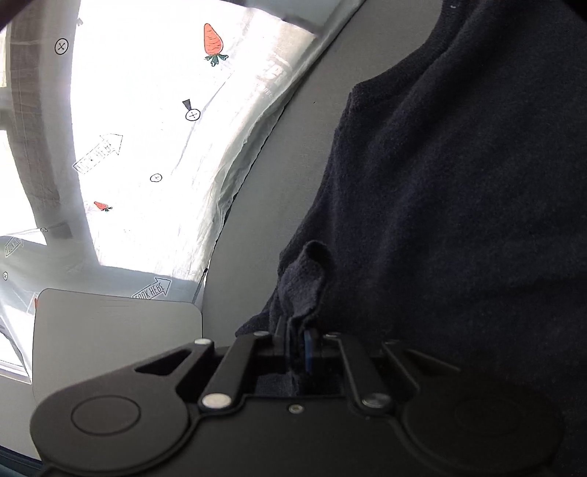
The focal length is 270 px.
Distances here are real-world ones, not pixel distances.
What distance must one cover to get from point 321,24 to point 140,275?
770 millimetres

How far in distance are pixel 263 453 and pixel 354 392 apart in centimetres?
2.8

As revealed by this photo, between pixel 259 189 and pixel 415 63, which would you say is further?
pixel 259 189

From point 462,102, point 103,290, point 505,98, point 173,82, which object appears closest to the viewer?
point 505,98

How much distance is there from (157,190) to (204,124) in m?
0.210

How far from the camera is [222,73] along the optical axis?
0.326 meters

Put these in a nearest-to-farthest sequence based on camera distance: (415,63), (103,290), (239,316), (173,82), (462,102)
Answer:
1. (462,102)
2. (415,63)
3. (173,82)
4. (239,316)
5. (103,290)

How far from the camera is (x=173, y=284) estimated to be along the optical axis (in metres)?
0.756

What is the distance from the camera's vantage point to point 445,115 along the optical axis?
0.118 m

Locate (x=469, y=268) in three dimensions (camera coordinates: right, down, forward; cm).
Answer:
(7.6, 0.7, 10.5)

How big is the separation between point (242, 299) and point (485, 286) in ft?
1.271

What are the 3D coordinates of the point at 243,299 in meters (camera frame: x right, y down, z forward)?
(-0.093, 0.075, 0.438)

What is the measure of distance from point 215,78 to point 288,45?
11.8cm

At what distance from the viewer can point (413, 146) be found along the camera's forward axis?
13.5 cm

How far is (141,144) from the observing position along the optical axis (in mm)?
408

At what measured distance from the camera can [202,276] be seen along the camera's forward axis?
75.7 cm

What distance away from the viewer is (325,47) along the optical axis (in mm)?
284

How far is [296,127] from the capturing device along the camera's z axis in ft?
1.111

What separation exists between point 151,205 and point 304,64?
1.515ft

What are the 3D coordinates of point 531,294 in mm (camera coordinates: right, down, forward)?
(102, 18, 87)

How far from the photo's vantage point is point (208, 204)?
0.605 m

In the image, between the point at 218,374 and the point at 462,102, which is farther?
the point at 462,102

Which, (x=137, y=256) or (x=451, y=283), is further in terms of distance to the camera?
(x=137, y=256)
